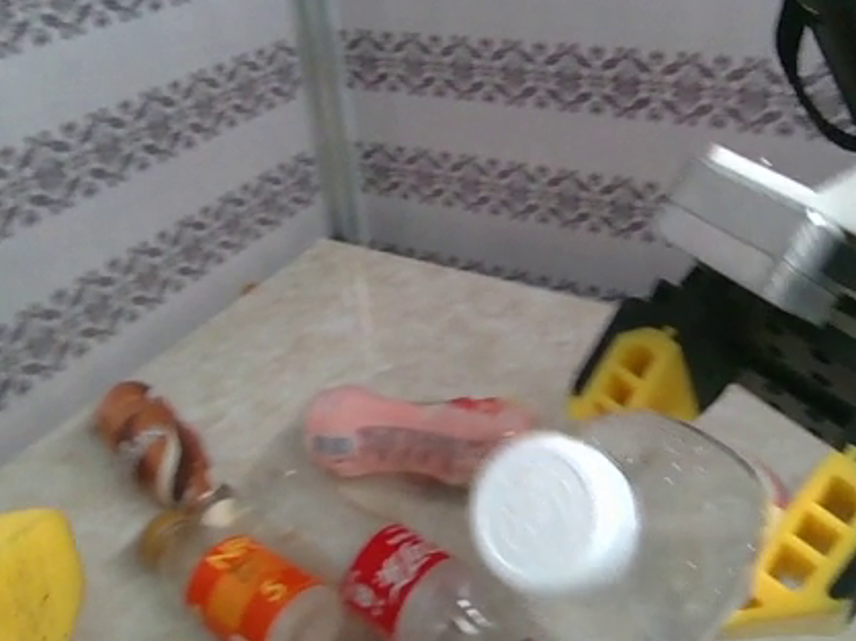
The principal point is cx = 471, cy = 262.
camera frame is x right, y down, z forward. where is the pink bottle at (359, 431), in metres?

-0.081, 0.122, 0.585

